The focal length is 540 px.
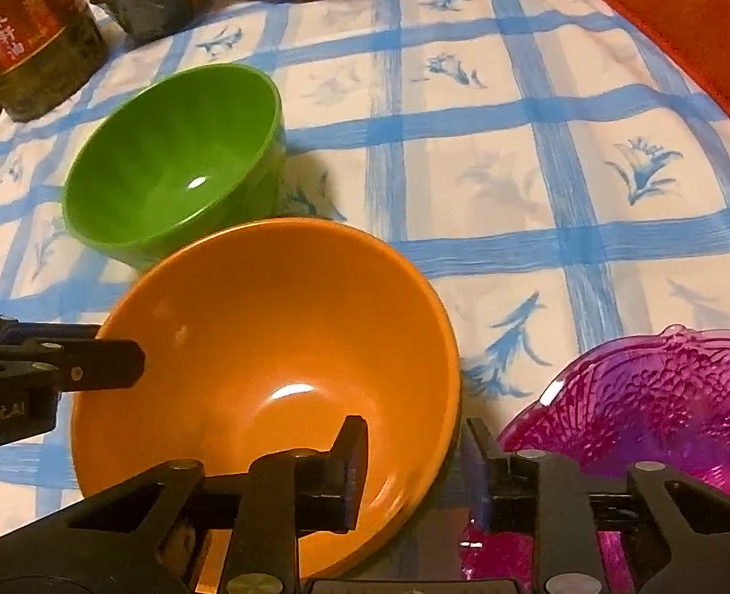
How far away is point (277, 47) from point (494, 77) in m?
0.209

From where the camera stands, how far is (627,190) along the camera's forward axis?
30.1cm

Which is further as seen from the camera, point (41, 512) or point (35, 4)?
point (35, 4)

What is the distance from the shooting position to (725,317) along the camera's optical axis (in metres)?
0.246

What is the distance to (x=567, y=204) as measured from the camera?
1.001 ft

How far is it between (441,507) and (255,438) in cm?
9.2

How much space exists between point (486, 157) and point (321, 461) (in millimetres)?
280

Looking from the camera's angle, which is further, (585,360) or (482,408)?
(482,408)

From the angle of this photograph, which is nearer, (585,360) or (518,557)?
(518,557)

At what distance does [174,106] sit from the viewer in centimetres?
34.9

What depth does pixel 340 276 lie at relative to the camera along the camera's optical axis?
202 millimetres

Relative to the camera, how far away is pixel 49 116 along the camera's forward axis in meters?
0.524

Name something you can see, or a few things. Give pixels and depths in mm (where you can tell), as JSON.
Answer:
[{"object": "orange bowl", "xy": [270, 379], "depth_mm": 221}, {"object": "purple glass plate", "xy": [706, 437]}, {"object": "blue-checked tablecloth", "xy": [560, 175], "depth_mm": 316}]

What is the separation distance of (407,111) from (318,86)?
0.283 feet

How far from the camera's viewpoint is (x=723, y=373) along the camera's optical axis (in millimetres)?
199

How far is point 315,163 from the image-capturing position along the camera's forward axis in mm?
368

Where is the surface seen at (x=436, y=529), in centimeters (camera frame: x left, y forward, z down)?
(-3.1, 23.2, 10.6)

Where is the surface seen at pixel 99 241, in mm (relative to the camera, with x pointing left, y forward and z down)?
(158, 297, -33)
